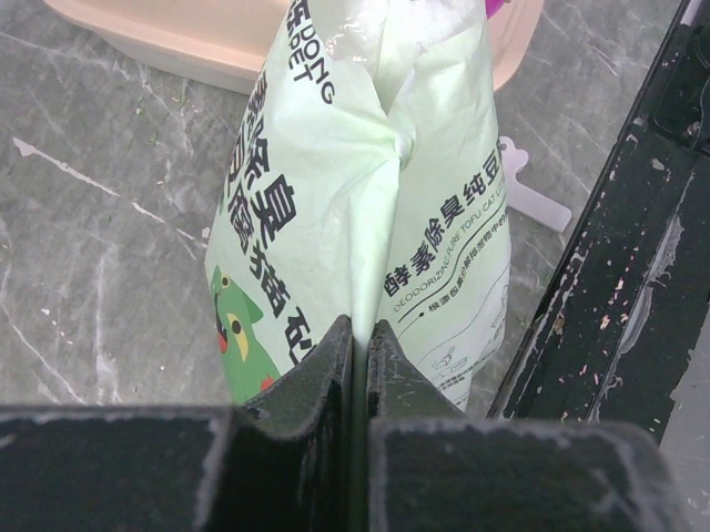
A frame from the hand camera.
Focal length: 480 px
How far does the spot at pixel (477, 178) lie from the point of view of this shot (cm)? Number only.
18.8

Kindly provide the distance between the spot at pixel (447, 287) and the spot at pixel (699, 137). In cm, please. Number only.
33.4

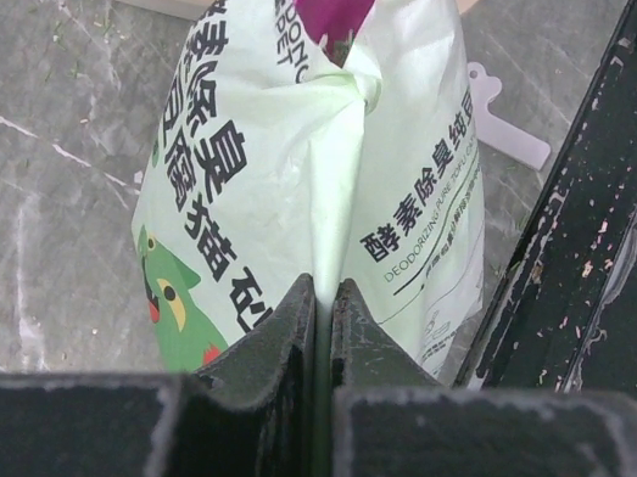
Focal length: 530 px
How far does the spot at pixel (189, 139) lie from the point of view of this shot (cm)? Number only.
19.5

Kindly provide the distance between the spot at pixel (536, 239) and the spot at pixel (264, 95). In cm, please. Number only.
26.3

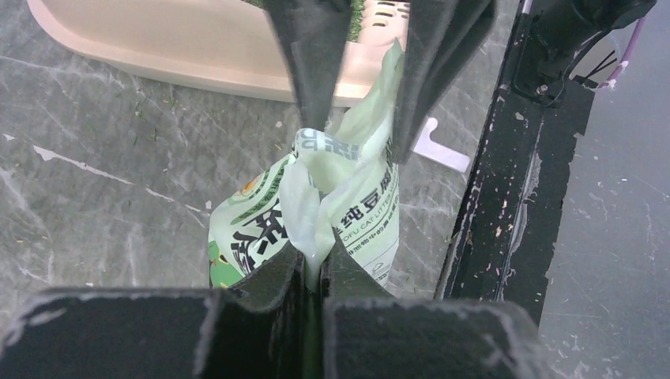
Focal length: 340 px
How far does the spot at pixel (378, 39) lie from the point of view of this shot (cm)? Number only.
30.7

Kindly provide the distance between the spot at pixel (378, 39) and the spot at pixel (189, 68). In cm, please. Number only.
16.6

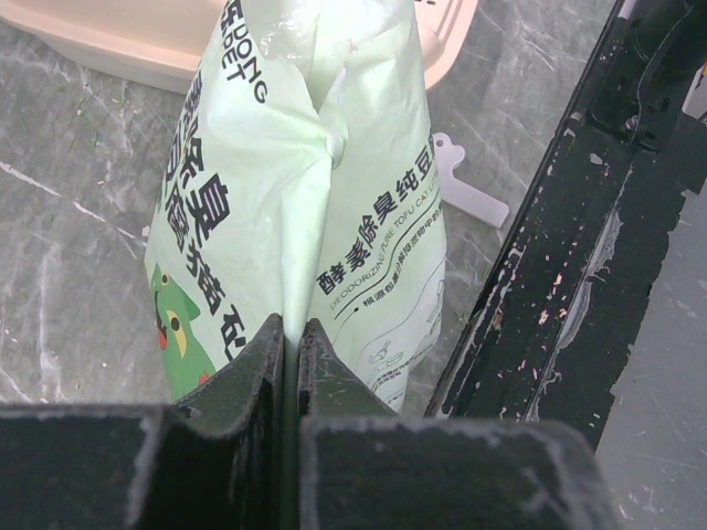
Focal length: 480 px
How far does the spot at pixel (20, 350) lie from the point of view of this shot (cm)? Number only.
33.4

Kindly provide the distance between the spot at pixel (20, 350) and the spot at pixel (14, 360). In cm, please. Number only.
0.8

